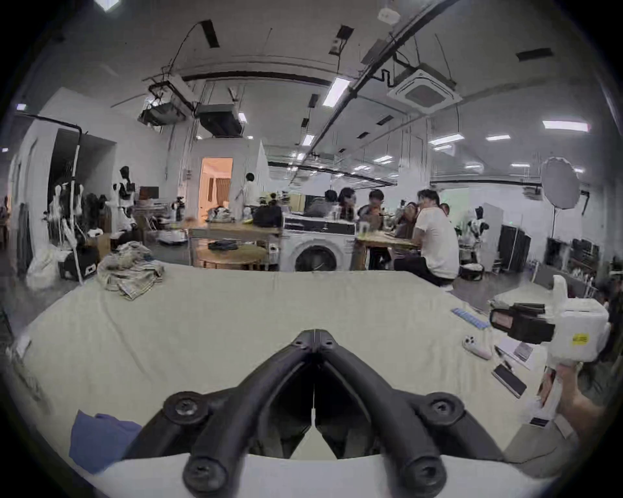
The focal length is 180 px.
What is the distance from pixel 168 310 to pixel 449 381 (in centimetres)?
87.6

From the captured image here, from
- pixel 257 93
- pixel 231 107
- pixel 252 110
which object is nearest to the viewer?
pixel 231 107

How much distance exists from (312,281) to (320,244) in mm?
552

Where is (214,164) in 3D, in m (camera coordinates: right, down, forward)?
(-3.308, -2.922, 5.340)

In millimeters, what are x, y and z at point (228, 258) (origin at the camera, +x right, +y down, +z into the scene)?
(-759, 82, 1579)

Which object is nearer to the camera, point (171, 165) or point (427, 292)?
point (427, 292)

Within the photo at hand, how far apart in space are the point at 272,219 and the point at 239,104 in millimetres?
7375

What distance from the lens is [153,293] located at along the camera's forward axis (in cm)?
54.7

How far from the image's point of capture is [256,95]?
16.909ft

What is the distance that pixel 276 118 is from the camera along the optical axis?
6876 millimetres

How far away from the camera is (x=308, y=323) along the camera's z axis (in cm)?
57.6

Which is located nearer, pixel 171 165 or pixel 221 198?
pixel 171 165

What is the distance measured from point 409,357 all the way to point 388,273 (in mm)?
813

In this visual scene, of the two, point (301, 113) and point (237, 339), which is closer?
point (237, 339)

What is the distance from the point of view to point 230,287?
0.75m

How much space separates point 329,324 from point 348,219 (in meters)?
1.74

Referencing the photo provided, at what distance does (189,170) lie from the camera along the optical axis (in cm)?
492.2

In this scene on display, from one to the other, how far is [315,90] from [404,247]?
659.4cm

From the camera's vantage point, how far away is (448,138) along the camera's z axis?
3466 millimetres

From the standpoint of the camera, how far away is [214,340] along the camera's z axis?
42.2 centimetres

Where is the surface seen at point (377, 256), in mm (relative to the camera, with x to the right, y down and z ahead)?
(847, 87, 2287)

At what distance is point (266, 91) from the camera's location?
4969 millimetres

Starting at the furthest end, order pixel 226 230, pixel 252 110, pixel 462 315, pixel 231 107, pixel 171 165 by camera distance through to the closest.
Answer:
pixel 252 110 → pixel 171 165 → pixel 231 107 → pixel 226 230 → pixel 462 315
